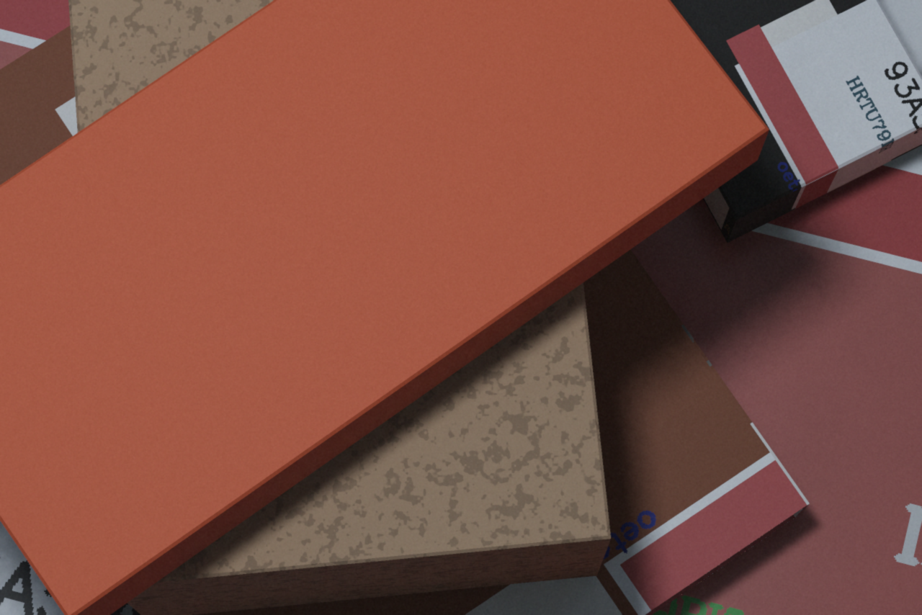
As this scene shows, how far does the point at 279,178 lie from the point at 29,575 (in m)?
0.184

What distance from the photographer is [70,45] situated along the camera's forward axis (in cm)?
82.4

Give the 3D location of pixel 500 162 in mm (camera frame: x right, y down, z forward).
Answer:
(10, -37, 696)

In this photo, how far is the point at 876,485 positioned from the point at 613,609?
93 millimetres

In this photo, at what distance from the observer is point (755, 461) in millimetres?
796

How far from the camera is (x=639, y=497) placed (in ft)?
2.606

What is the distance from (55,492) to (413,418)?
97 mm

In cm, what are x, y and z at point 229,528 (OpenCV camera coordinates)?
(-6.0, 5.7, 70.4)

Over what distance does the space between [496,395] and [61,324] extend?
11.5cm

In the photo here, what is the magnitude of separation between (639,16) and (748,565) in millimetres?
192

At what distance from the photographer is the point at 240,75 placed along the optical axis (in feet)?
2.300

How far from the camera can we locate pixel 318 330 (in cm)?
68.7

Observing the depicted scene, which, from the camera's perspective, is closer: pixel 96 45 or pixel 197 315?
pixel 197 315

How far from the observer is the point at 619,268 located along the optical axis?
2.654ft

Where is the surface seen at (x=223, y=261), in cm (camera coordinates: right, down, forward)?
(-6.0, -1.2, 69.1)

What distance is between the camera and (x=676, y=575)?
78.9 cm

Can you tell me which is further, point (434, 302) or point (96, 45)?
point (96, 45)

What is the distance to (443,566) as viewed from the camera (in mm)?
731

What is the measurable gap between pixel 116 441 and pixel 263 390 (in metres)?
0.039

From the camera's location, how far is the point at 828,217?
32.93 inches
